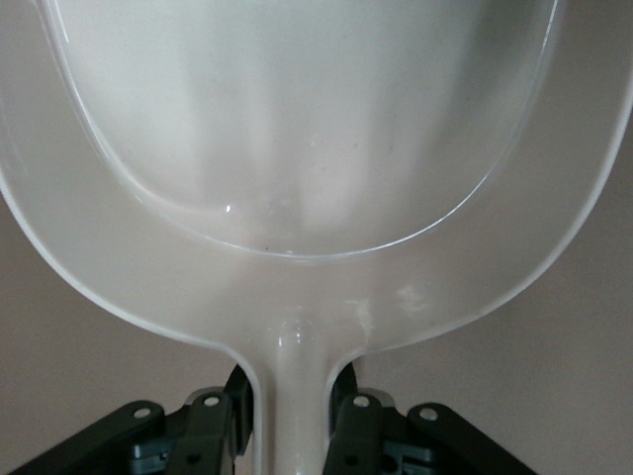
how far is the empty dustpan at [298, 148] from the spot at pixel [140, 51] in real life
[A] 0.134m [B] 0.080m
B
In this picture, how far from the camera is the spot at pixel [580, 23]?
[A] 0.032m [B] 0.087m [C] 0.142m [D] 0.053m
C
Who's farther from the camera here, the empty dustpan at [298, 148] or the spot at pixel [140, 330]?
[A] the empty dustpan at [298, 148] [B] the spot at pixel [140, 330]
B
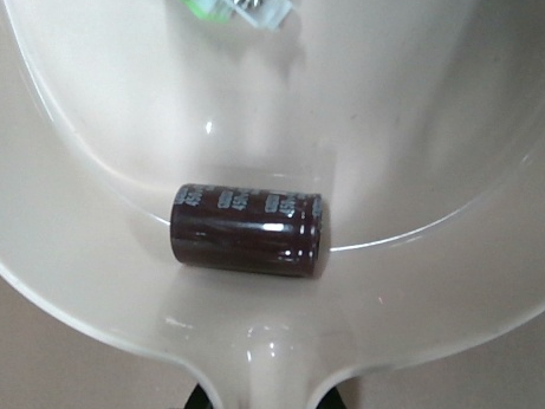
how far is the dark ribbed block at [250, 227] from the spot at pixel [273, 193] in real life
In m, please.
0.017m
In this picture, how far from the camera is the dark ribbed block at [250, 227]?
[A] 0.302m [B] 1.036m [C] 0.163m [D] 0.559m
C
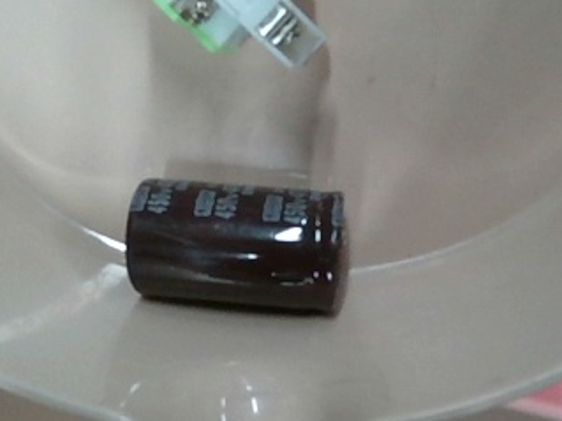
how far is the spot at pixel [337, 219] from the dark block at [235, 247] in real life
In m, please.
0.027m
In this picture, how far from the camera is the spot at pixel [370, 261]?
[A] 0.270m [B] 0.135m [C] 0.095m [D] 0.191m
D
